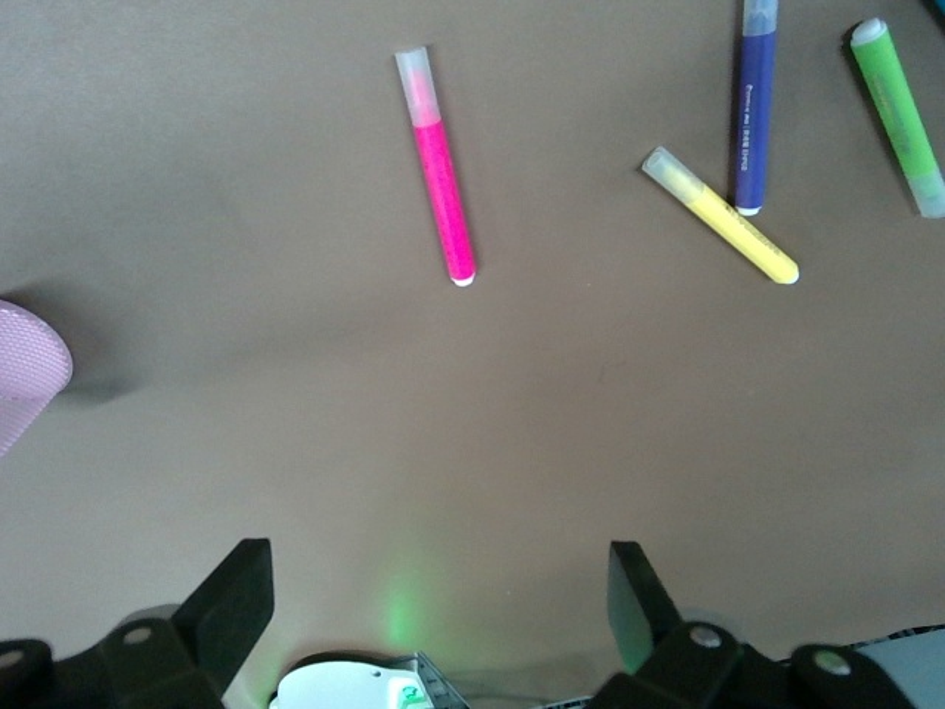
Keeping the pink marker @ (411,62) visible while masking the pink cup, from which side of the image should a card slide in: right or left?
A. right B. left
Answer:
B
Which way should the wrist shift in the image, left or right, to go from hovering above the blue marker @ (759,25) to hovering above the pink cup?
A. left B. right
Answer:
A
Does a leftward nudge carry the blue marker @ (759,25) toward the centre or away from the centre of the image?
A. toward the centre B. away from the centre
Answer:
A
